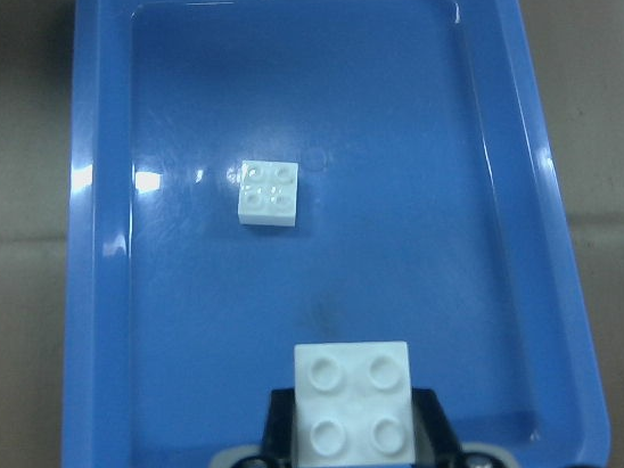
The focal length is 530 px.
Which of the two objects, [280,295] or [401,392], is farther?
[280,295]

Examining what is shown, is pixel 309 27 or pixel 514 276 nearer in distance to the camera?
pixel 514 276

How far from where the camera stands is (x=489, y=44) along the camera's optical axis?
0.331 meters

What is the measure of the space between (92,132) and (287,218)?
0.115m

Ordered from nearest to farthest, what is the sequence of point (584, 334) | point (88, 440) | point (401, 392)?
point (401, 392)
point (88, 440)
point (584, 334)

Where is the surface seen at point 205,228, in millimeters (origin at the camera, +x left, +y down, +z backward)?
(62, -3, -307)

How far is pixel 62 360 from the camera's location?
285 mm

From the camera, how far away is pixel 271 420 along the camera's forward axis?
0.451 ft

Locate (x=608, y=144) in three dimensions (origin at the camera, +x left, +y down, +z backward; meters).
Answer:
(-0.189, -0.057, -0.335)

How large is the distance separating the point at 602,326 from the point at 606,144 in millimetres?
116

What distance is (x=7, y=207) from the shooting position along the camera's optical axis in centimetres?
30.5

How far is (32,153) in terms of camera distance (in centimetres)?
31.5

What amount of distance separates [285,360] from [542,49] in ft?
0.862

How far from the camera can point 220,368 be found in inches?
11.29

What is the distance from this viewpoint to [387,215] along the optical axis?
315mm

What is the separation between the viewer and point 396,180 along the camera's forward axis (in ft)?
1.053

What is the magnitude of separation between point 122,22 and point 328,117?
0.143 meters

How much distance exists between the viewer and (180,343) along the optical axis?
28.9cm

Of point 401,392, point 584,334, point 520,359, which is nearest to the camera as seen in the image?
point 401,392

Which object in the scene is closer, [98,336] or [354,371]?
[354,371]

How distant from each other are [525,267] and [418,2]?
0.620ft

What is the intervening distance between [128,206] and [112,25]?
11.2cm

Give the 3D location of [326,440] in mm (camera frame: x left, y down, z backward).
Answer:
(-4, 55, -141)
